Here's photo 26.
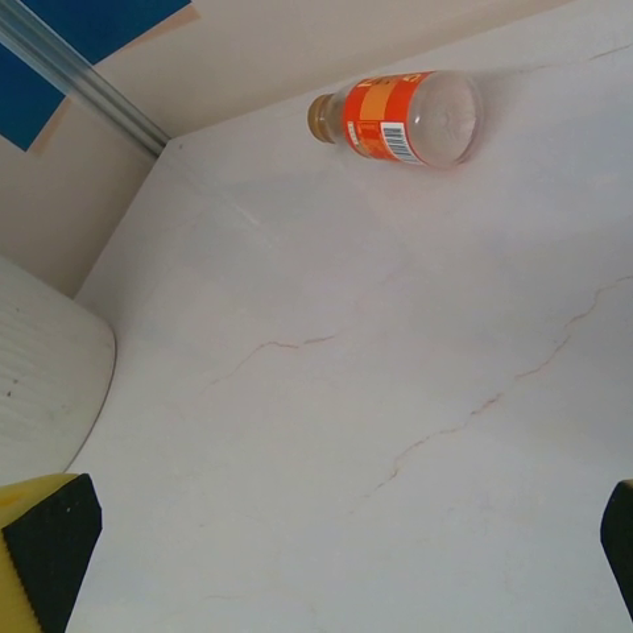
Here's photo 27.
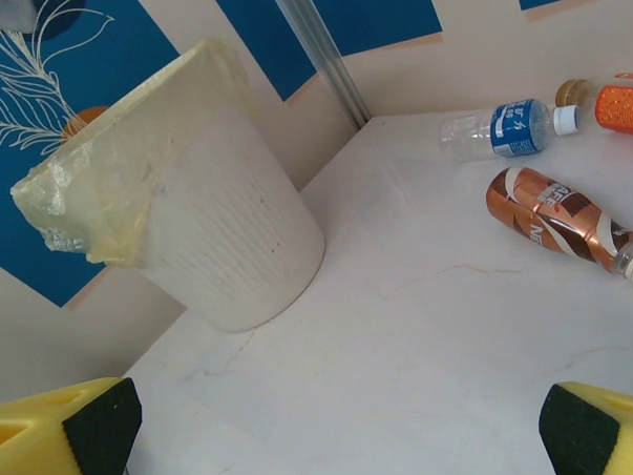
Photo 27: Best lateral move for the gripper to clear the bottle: left.
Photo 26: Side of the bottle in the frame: right.
